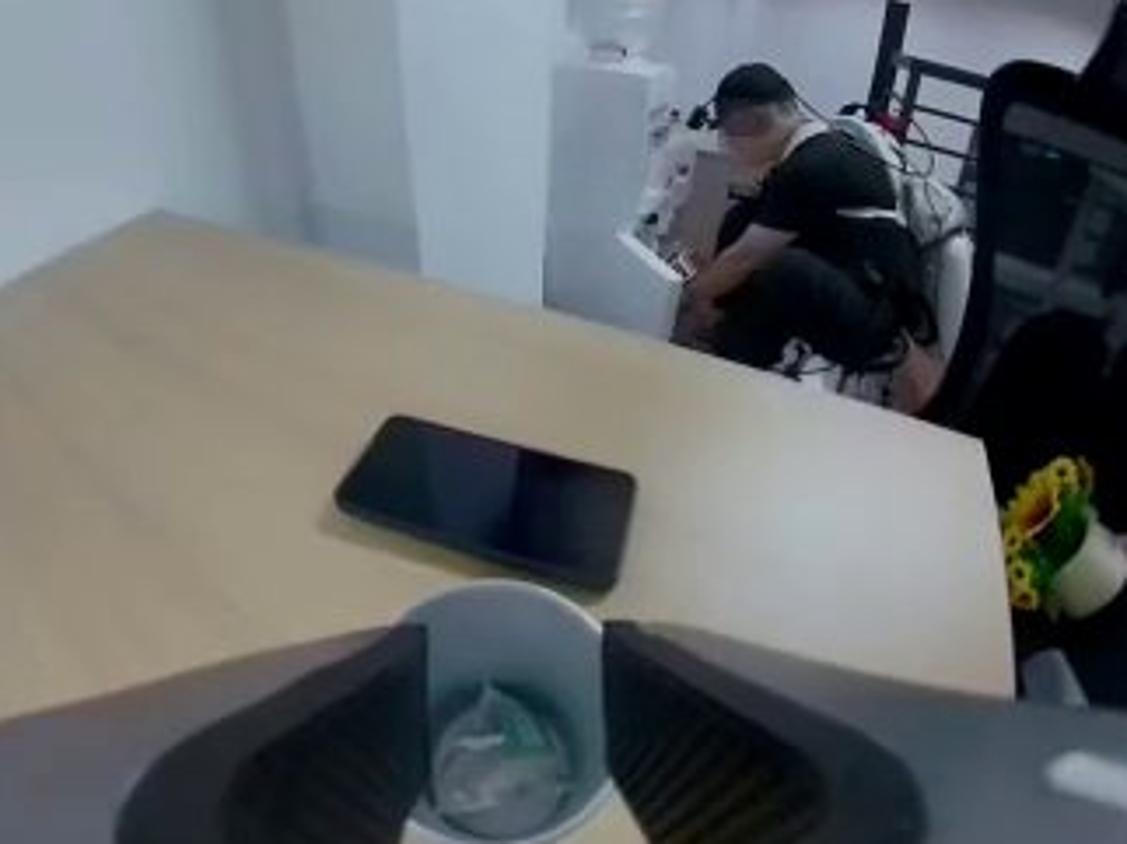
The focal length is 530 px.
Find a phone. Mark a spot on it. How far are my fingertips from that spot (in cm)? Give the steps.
Where the fingertips would meet: at (544, 622), depth ≈ 11.0 cm
Phone: at (488, 499), depth ≈ 28.9 cm
Ahead = object depth − fingertip depth = 28.9 − 11.0 = 17.9 cm
Right of the fingertips ≈ -1.9 cm
Down from the fingertips ≈ 1.3 cm
Distance = √(ahead² + right² + down²) = √(17.9² + (-1.9)² + 1.3²) = 18.0 cm
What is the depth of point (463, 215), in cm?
103.0
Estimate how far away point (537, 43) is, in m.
1.05
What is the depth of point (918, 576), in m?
0.25
